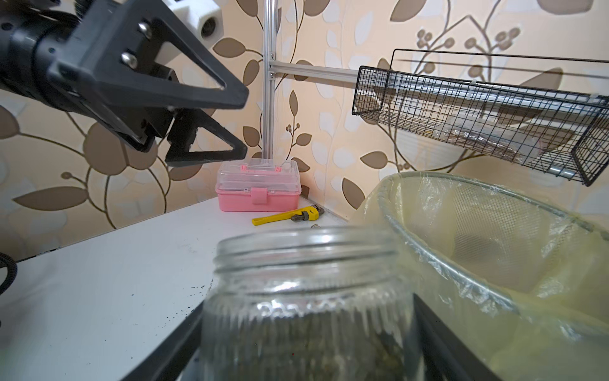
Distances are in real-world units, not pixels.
The segment joining the point at (x=534, y=50) and the point at (x=340, y=96) has a length of 0.425 metres.
The real-world distance between the point at (x=506, y=255) and the point at (x=503, y=240) is approximately 0.021 metres.
The depth of the point at (x=457, y=14) exceeds that of the point at (x=506, y=255) by 0.121 metres.
The point at (x=534, y=50) has a depth from the camera of 0.388 metres.
In camera coordinates, the point at (x=465, y=237) has a depth of 0.363 metres.
Along the camera's viewing axis, the point at (x=503, y=240) is 0.332 metres out.
